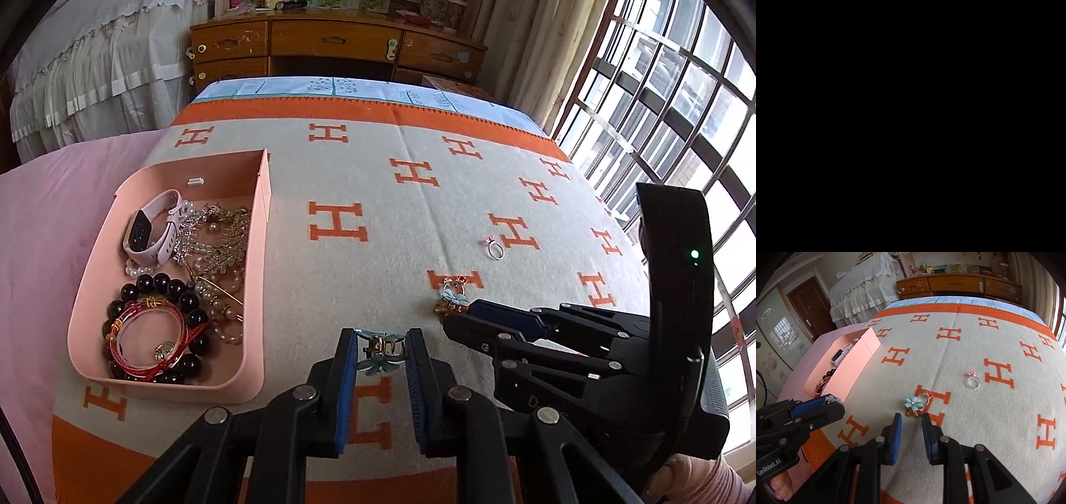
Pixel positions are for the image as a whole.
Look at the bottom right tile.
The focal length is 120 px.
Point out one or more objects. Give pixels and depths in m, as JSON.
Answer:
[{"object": "red stone", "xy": [930, 394], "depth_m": 0.144}, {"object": "pink stone", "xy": [973, 380], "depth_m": 0.137}]

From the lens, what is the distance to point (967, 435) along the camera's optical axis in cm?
10.5

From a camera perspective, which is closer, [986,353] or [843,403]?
[986,353]

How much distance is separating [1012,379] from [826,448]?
30.2 centimetres

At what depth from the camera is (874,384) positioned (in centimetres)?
18.2

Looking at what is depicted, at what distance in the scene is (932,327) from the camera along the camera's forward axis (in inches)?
9.12

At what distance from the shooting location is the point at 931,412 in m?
0.13

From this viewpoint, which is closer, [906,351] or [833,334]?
[906,351]

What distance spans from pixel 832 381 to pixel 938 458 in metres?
0.18

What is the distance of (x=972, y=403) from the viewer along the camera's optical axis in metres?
0.12

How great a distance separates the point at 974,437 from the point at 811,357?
1.40 metres

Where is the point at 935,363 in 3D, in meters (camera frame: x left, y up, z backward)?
(-0.035, 0.033, -0.171)

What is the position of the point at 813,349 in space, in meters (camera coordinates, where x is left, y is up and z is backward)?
(1.245, 0.466, -1.071)

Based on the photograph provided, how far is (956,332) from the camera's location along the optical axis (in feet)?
0.66

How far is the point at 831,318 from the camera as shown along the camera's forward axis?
2221 millimetres

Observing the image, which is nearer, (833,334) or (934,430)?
(934,430)

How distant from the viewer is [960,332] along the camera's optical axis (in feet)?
0.65

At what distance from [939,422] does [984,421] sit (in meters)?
0.05
